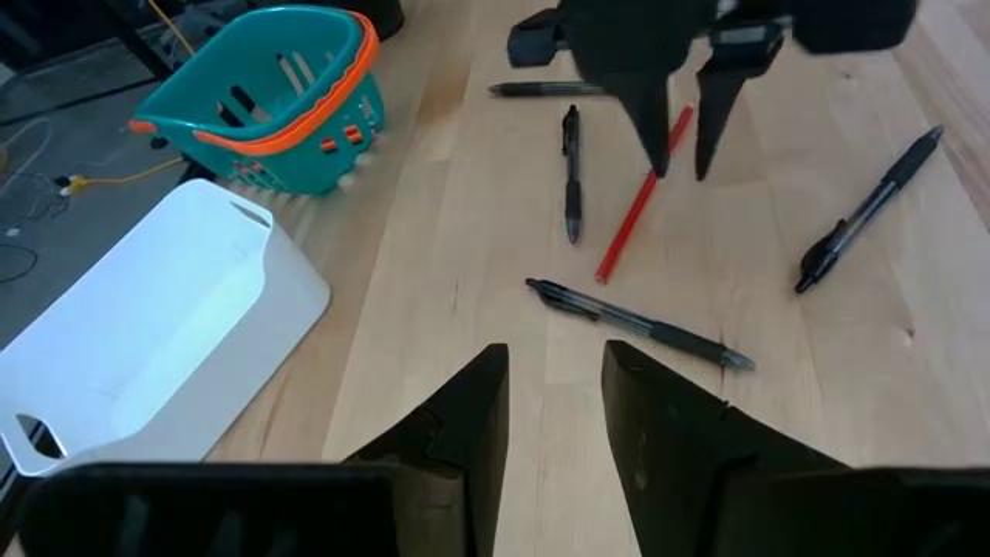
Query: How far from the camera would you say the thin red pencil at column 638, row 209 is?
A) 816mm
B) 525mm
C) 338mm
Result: C
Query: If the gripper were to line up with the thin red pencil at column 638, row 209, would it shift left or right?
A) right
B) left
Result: A
